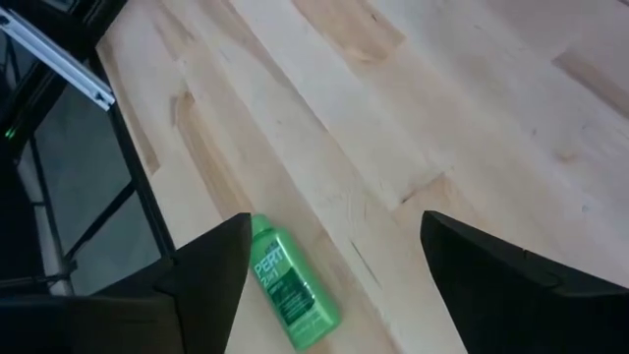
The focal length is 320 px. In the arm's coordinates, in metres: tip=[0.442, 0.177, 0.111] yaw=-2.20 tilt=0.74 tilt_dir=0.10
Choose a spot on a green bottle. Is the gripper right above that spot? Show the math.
Green bottle: pixel (307, 311)
Going straight down, the gripper lands at: (422, 230)
Error right in the picture ≈ -0.068 m
Error up in the picture ≈ -0.052 m
Picture right, in the arm's axes = (cos(yaw), sin(yaw)) = (cos(-2.20), sin(-2.20)) = (-0.589, -0.808)
Picture up, in the arm's axes = (-sin(yaw), cos(yaw)) = (0.808, -0.589)
Move = error right · picture right + error up · picture up = -0.068 · (-0.589, -0.808) + (-0.052) · (0.808, -0.589) = (-0.002, 0.086) m
Goal = tip + move = (0.442, 0.177) + (-0.002, 0.086) = (0.440, 0.263) m
Length of the move = √((-0.002)² + 0.086²) = 0.086 m
Lined up (within 0.02 m)? 0.086 ≥ 0.02, so no
